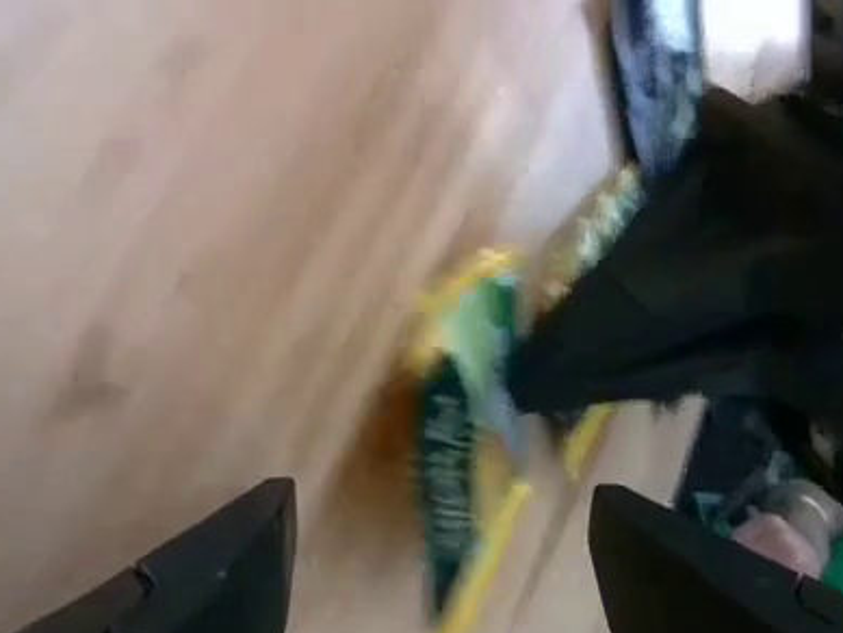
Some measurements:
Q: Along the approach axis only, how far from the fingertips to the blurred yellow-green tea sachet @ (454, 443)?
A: 41 millimeters
